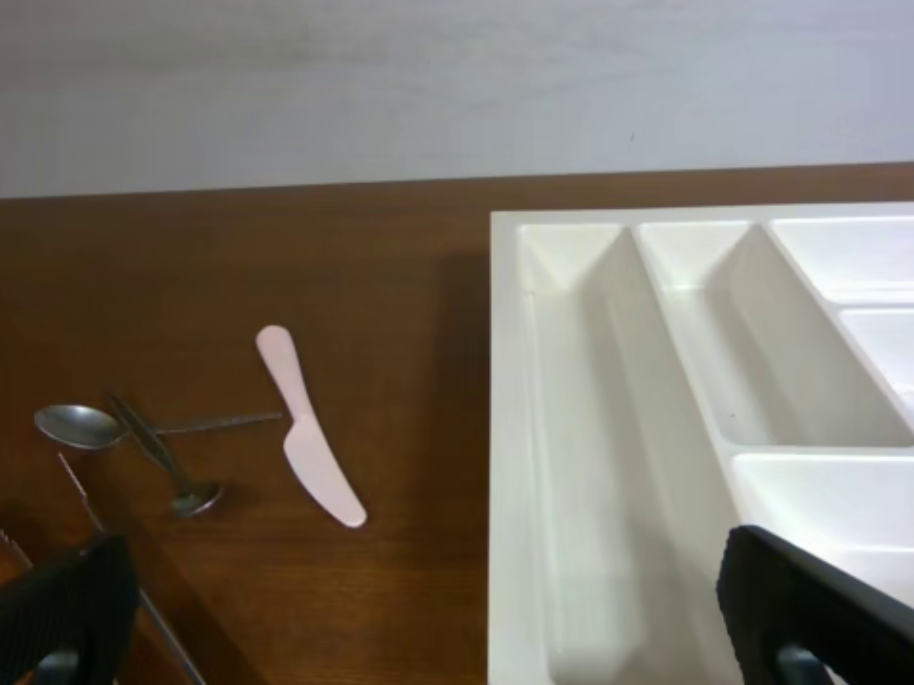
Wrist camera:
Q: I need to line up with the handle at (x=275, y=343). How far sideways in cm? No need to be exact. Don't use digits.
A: Ten centimetres to the left.
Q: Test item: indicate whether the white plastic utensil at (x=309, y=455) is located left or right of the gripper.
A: Left.
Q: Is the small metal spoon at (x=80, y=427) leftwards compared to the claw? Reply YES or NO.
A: YES.
